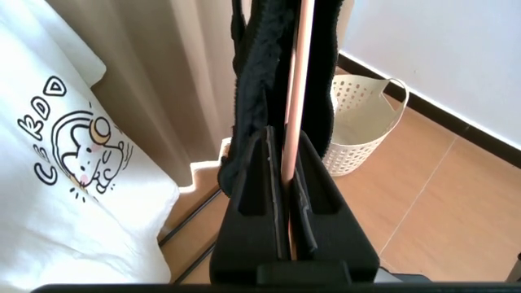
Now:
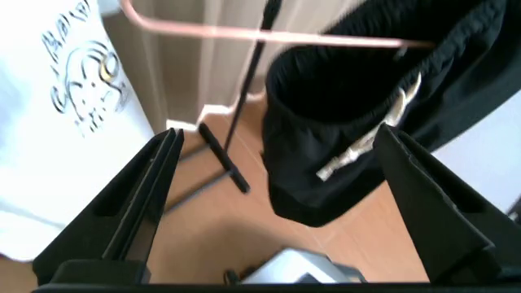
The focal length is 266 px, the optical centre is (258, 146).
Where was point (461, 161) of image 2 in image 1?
[517, 123]
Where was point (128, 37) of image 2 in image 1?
[120, 97]
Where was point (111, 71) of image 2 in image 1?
[103, 132]
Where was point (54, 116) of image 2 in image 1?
[41, 190]
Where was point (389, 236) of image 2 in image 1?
[456, 227]
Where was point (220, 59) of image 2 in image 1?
[221, 92]
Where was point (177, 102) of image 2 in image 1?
[192, 143]
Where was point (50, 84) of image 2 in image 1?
[31, 161]
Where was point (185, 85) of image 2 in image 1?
[194, 125]
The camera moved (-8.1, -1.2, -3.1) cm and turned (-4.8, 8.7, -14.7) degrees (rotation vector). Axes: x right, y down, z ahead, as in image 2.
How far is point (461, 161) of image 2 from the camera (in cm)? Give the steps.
In image 1: (517, 123)
Lens distortion: small
Corrected for the turn = (517, 123) rotated by (4.8, -8.7, 14.7) degrees = (449, 159)
Parallax in x = 449 - 461 = -12 px
Pixels from centre = 449 - 258 = 191 px
Depth = (focal length * move right - pixels from centre * move ahead) / parallax = (266 * (-8.1) - 191 * (-3.1)) / (-12) = (-2154.6 - (-592.1)) / (-12) = -1562.5 / (-12) = 130.2 cm
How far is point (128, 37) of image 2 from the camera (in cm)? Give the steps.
In image 1: (120, 97)
Lens distortion: small
Corrected for the turn = (120, 97) rotated by (4.8, -8.7, 14.7) degrees = (83, 24)
Parallax in x = 83 - 128 = -45 px
Pixels from centre = 83 - 258 = -175 px
Depth = (focal length * move right - pixels from centre * move ahead) / parallax = (266 * (-8.1) - (-175) * (-3.1)) / (-45) = (-2154.6 - 542.5) / (-45) = -2697.1 / (-45) = 59.9 cm
